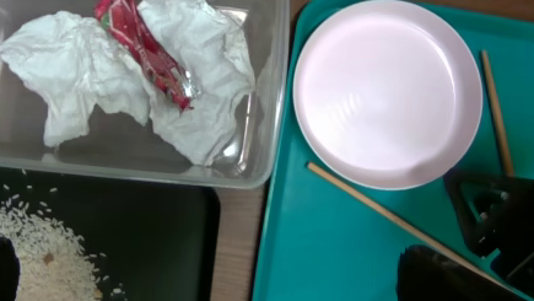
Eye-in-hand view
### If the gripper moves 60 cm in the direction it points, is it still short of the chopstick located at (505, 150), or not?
nope

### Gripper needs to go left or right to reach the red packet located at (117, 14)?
Going by the photo, left.

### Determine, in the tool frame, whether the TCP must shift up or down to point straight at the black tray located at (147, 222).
Shift down.

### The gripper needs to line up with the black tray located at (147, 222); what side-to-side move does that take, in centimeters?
6.1 cm left or so.

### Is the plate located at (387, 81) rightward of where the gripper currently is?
yep

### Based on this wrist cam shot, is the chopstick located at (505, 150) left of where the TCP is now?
nope

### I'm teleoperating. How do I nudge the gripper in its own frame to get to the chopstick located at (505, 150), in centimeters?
The gripper should go 30.2 cm right, 13.4 cm down and 27.9 cm forward.

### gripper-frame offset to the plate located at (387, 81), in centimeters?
The hand-frame displacement from the fingertips to the plate located at (387, 81) is 18.2 cm right, 7.3 cm down and 31.4 cm forward.

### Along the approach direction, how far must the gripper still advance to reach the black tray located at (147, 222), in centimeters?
Looks like 23.7 cm.

